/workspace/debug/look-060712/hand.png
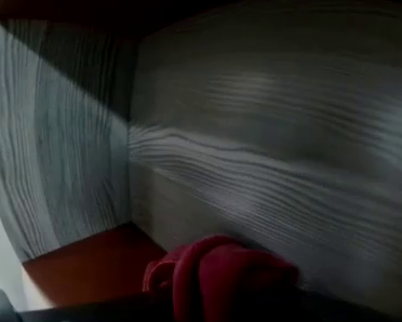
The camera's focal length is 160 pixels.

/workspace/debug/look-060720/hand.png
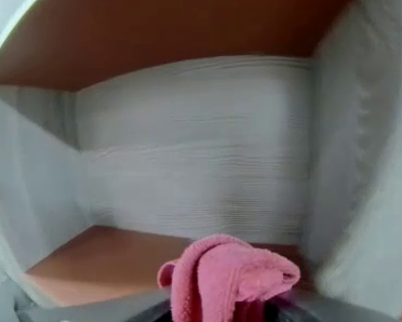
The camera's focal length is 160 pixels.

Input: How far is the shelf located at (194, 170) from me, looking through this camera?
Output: Approximately 6.8 inches.
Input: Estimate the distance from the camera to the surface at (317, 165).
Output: Approximately 4.9 inches.
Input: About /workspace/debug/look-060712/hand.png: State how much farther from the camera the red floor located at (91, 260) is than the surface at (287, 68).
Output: Approximately 2.2 inches.
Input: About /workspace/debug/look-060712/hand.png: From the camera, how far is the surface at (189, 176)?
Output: Approximately 4.3 inches.
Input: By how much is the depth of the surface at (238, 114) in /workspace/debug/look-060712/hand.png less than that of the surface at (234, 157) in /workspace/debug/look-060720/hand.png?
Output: 3.0 inches.
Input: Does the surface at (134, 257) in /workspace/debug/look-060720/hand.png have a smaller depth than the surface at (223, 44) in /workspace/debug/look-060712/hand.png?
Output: No.
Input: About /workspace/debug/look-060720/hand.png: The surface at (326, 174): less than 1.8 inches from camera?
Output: No.
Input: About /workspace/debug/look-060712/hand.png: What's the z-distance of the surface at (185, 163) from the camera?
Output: Approximately 4.4 inches.
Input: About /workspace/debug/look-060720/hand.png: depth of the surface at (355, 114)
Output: Approximately 2.9 inches.
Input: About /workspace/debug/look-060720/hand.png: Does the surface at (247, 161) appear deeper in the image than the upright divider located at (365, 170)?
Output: Yes.
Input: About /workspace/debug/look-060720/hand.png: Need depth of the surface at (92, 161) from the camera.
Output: Approximately 8.4 inches.
